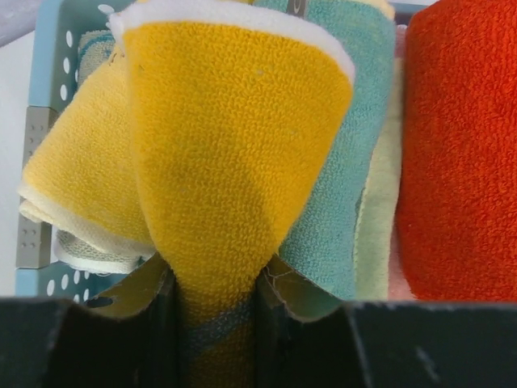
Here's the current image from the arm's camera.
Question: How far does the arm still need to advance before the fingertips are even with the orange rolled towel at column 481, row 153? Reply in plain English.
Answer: About 14 millimetres along the axis.

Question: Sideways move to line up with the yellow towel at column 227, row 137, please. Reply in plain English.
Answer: Should be 3 millimetres to the right.

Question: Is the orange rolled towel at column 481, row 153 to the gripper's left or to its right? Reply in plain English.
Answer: Right, judging by the image.

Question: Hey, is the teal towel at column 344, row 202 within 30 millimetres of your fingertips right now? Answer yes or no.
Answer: no

